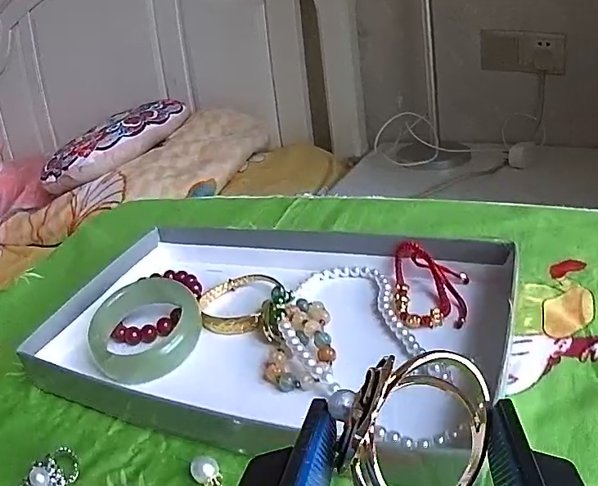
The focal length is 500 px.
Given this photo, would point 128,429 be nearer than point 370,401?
No

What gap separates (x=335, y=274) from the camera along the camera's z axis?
0.350 meters

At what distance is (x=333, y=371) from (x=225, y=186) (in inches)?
32.33

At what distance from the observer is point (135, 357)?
0.917 feet

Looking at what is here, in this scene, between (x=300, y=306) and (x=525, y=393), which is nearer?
(x=525, y=393)

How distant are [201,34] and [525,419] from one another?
1.173m

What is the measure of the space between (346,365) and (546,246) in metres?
0.187

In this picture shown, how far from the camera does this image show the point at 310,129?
116.0 centimetres

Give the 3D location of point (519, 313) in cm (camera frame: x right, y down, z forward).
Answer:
(13.2, 4.2, 27.9)

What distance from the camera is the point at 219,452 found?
0.231 m

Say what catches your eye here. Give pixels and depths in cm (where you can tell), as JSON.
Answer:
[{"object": "gold bangle", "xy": [374, 480]}, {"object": "white nightstand", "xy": [488, 177], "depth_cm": 84.2}]

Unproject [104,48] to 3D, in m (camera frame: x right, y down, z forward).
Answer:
(-0.576, -0.552, 1.291)

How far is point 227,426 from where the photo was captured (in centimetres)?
21.6

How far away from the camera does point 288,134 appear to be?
1.190 m

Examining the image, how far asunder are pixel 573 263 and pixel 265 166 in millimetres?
815

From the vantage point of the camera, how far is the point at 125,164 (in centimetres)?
99.9

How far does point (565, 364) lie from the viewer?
23.5 centimetres

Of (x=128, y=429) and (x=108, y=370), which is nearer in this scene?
(x=128, y=429)
